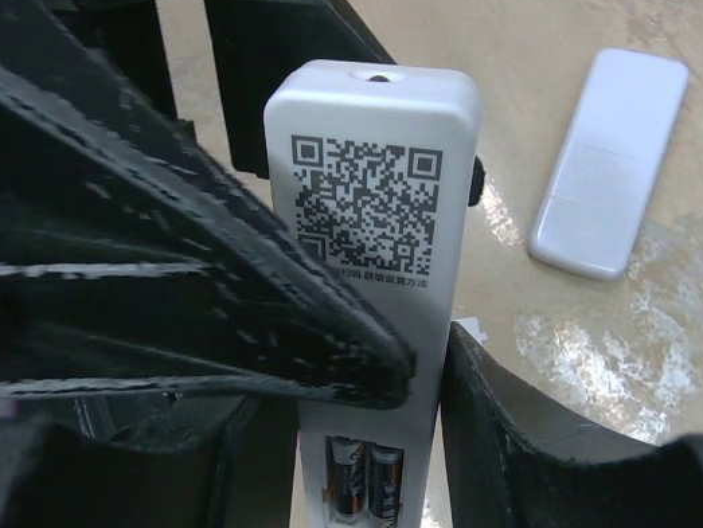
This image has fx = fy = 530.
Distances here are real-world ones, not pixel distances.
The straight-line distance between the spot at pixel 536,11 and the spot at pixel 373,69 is 11.8 inches.
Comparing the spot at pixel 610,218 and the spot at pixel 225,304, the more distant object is the spot at pixel 610,218.
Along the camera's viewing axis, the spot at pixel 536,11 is 13.3 inches out.
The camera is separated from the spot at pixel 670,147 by 11.7 inches.
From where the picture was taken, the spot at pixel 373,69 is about 3.7 inches away.
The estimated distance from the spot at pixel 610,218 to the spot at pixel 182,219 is 10.5 inches.
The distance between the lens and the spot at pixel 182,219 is 2.9 inches.
